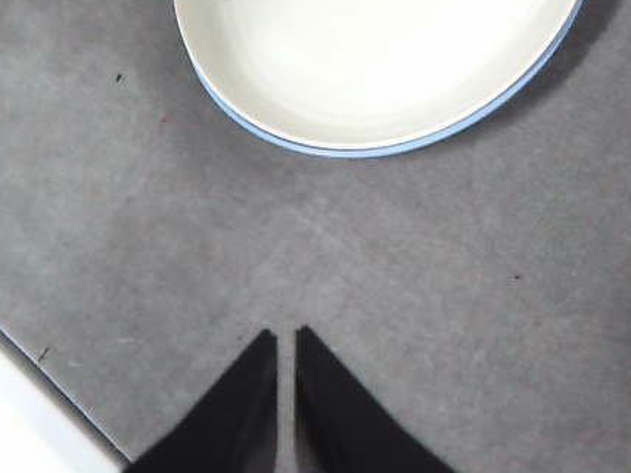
straight-line distance the spot at column 507, row 255 to the spot at column 71, row 12 (millimetres): 293
distance from the spot at column 279, row 192 to the spot at column 574, row 237 (millimetres): 137
range to the spot at column 71, row 12 (millimetres): 395
farther item, the spot at column 574, row 237 vs the spot at column 105, row 9: spot at column 105, row 9
measured distance the spot at column 105, row 9 to the spot at column 563, row 333 (millimetres): 307
more remote of the spot at column 89, row 447 and the spot at column 563, row 333: spot at column 89, row 447
lens-to-spot at column 507, row 255 distance (millimetres): 292
